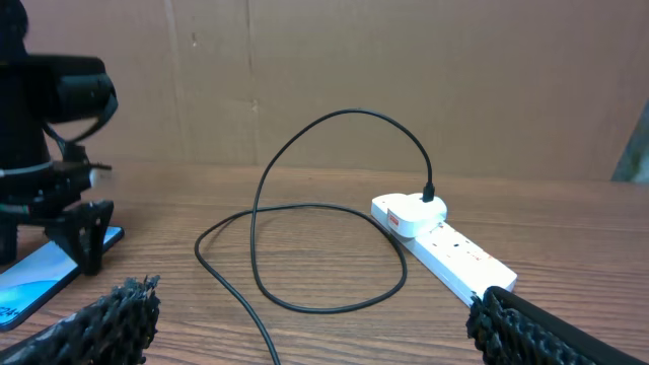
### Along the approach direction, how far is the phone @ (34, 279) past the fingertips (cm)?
Approximately 20 centimeters.

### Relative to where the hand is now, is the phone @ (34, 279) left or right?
Left.

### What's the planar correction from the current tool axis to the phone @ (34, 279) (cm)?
Left: 30 centimeters and down: 17 centimeters.

